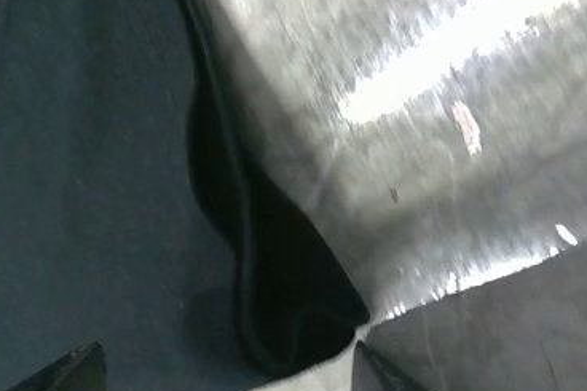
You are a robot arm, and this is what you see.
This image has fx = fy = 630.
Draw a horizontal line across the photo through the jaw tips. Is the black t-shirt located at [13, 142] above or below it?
above

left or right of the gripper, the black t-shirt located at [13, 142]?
left

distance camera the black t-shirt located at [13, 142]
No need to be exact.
about 23 cm

